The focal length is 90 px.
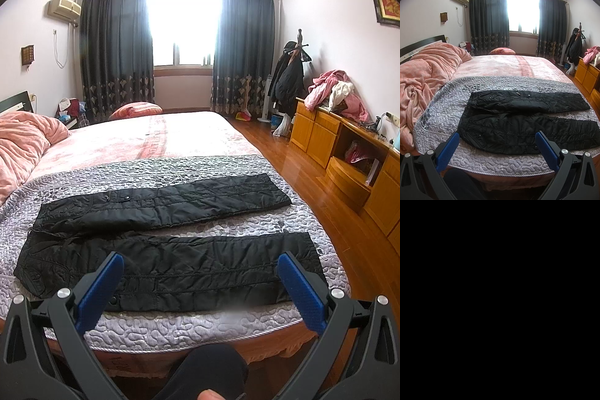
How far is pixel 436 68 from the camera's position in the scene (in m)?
0.668

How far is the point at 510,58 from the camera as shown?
4.599 feet

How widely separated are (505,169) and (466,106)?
402mm

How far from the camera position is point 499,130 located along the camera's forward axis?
0.422 m

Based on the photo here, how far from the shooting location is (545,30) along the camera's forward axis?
7.574 ft

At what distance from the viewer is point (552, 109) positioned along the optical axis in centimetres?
49.6

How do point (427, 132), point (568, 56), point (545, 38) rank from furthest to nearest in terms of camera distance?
point (545, 38), point (568, 56), point (427, 132)

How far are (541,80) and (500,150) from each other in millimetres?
737

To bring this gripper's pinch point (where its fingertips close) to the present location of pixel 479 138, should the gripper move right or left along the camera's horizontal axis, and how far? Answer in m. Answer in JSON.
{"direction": "left", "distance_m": 0.089}

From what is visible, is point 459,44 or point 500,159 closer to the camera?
point 500,159

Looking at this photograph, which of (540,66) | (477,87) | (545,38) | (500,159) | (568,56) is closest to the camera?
(500,159)

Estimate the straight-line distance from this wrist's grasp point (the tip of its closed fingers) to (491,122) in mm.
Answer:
326

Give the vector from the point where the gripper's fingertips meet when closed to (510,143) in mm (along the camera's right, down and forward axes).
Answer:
(50, 145, 250)

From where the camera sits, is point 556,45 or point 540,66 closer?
point 540,66

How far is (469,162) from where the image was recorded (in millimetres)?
330

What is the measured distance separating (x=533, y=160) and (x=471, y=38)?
11.590 feet

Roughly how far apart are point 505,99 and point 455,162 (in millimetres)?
437

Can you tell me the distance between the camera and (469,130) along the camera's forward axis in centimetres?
42.2

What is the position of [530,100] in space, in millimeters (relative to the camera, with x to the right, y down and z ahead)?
(185, 5, 548)

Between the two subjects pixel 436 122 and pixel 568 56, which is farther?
pixel 568 56

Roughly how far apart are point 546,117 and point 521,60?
1.126 m

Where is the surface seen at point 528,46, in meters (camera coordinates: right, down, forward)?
(0.998, -1.903, 2.844)

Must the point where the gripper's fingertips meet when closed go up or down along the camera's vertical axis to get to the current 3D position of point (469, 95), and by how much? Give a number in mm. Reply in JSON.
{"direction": "up", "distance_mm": 75}

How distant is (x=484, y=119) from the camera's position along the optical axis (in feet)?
1.510

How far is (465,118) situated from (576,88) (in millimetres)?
1030

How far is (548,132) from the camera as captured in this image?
0.397m

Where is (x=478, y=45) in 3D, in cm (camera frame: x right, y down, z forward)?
(-74.3, -190.7, 284.4)
